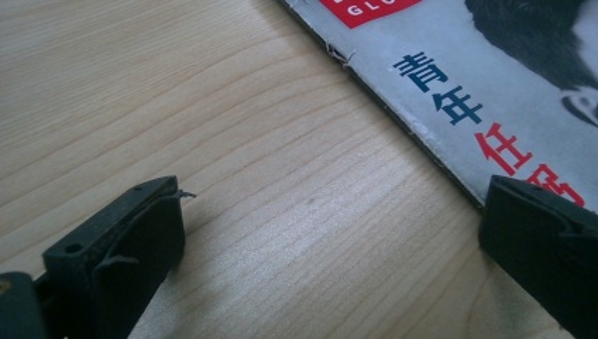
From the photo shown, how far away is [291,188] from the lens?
105 mm

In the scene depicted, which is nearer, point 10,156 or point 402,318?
point 402,318

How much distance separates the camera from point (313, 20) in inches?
5.02

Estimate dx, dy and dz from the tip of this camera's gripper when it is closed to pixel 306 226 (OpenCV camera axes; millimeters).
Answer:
(-7, 11, -14)

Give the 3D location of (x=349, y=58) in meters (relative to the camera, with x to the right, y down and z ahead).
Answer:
(0.019, -0.043, 0.119)

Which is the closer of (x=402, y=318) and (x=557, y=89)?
(x=402, y=318)

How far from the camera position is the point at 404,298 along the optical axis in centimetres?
9.0

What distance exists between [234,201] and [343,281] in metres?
0.043

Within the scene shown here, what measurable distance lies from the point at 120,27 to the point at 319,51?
0.302ft

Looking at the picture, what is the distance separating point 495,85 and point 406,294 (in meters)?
0.085

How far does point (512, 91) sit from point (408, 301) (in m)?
0.087

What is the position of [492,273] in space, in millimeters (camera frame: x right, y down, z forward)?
(59, 31, 92)

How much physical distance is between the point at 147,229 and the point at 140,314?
1.8 cm

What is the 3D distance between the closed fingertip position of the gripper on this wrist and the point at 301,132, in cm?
2.3

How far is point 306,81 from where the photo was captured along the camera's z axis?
0.124 m

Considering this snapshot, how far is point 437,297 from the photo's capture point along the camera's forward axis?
9.0 centimetres

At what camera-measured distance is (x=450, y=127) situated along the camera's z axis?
4.17 inches

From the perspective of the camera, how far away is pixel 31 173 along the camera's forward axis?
10.8 cm

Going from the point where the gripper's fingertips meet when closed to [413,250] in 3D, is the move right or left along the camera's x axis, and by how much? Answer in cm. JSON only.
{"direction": "right", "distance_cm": 2.6}

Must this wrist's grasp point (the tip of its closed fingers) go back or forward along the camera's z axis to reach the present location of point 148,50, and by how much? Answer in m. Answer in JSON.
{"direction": "forward", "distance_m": 0.019}

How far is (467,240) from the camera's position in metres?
0.096

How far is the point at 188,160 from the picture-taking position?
0.109 metres

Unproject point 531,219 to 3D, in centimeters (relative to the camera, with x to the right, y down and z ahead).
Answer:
(5.2, 1.1, 6.9)
